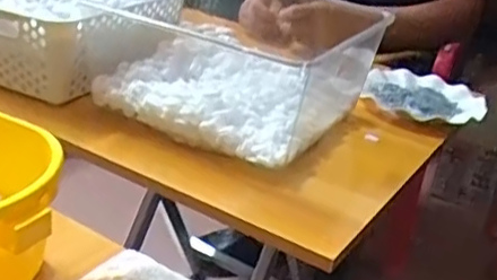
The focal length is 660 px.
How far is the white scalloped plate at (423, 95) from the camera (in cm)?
93.6
